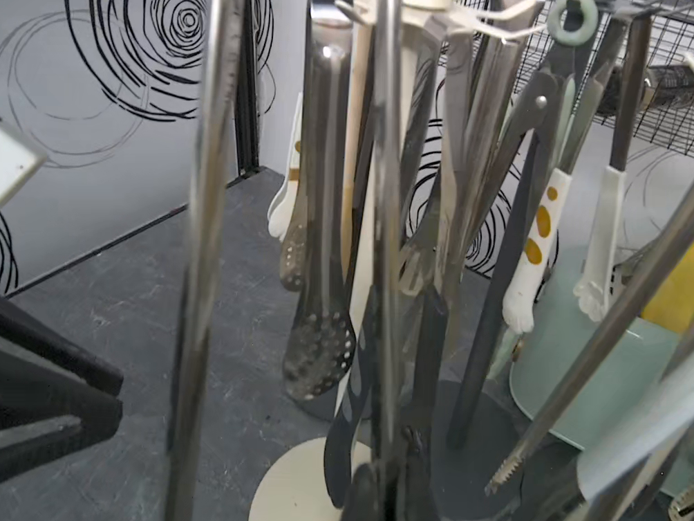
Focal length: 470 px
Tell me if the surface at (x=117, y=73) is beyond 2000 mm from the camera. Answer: no
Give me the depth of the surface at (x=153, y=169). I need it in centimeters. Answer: 77.1 cm
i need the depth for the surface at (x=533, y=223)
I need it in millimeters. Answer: 267 mm
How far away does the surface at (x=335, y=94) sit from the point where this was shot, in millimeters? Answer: 173 mm
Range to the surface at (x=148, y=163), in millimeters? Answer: 758 mm
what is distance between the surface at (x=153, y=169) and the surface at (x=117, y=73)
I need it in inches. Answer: 6.0 in
